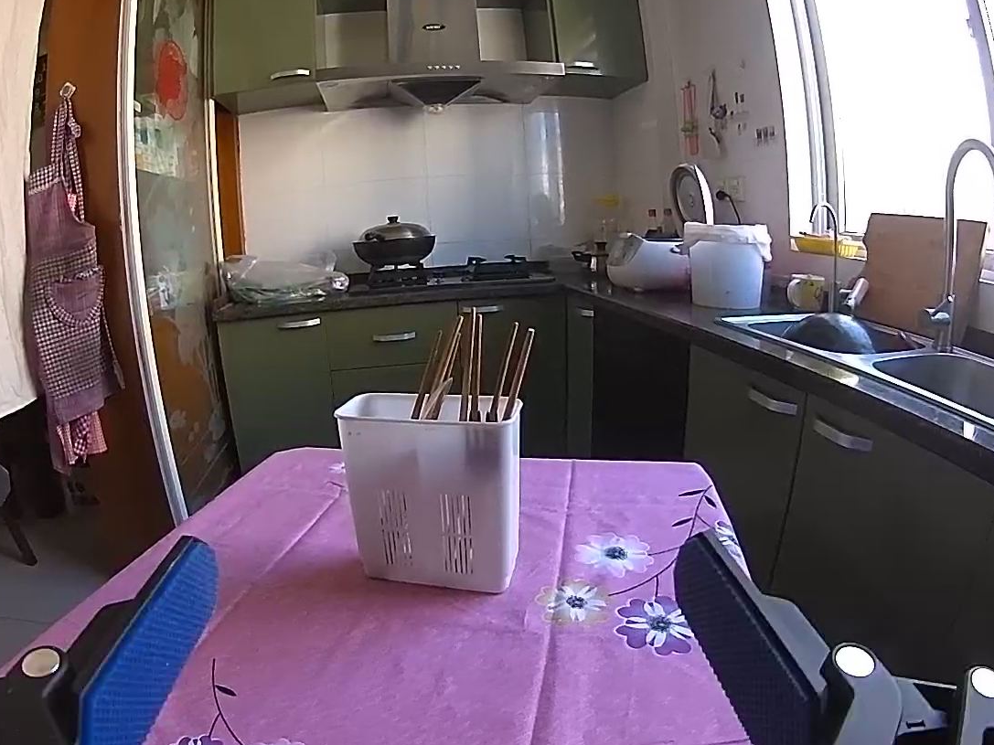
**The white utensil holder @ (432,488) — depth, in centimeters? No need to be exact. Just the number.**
44

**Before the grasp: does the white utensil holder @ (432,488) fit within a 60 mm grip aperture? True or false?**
False.

